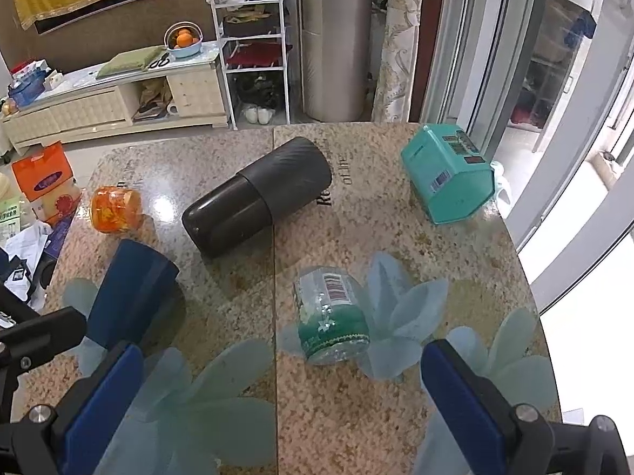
Check whether the large black cylinder measures more than 1 inch from side to side. (Y/N)
Y
Ranking the orange jar and the teal box by distance from the camera, which comes out farther? Reply in plain English.
The orange jar, it's more distant.
Please, the length of the large black cylinder? Reply in plain English.
I make the large black cylinder about 7.1 inches.
